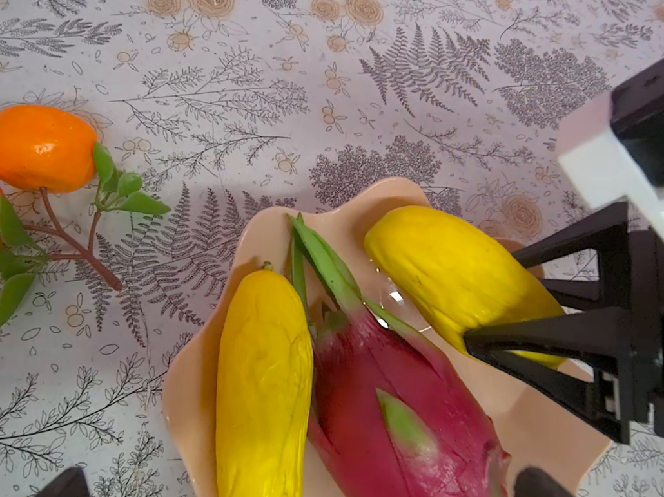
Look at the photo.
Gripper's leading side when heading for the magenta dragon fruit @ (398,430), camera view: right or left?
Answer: right
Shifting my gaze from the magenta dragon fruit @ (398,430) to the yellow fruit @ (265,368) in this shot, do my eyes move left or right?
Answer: left
